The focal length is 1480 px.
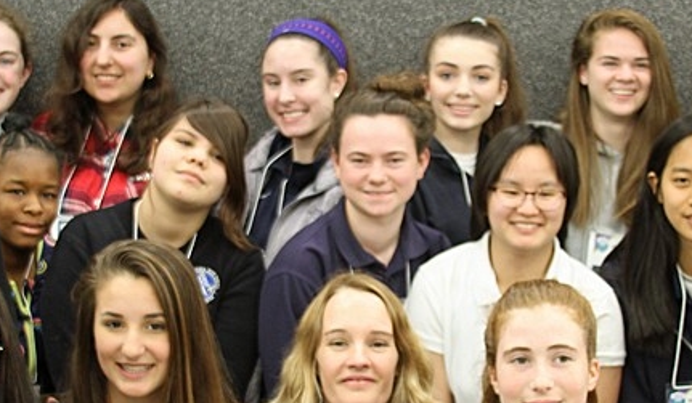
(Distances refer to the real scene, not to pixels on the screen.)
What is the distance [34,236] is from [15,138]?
24 centimetres

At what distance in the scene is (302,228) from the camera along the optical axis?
328 cm

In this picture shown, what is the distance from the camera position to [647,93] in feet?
11.6

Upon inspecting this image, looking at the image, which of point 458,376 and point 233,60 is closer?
point 458,376

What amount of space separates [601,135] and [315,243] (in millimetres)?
870

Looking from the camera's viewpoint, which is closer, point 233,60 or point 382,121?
point 382,121

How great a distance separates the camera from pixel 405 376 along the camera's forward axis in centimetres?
261

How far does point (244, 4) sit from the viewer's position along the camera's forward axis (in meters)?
4.06

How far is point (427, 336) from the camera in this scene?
290 cm

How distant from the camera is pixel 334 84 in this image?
3.65 meters

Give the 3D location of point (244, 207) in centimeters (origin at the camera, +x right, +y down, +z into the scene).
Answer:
(-22, 1, 329)

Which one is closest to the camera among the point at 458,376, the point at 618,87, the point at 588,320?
the point at 588,320

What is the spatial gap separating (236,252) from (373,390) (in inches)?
25.3

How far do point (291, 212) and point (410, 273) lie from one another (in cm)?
45

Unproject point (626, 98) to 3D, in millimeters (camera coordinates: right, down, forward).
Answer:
(668, -244, 3525)

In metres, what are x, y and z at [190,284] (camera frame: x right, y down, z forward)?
(-0.26, 0.14, 2.51)

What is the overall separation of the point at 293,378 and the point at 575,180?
29.3 inches

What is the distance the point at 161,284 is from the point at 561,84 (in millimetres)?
1784

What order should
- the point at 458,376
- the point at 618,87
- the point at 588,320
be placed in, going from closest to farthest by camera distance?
1. the point at 588,320
2. the point at 458,376
3. the point at 618,87

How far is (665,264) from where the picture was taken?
2904 mm

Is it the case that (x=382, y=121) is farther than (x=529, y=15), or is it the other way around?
(x=529, y=15)

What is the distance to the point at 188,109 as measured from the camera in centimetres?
313

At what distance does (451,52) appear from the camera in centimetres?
351
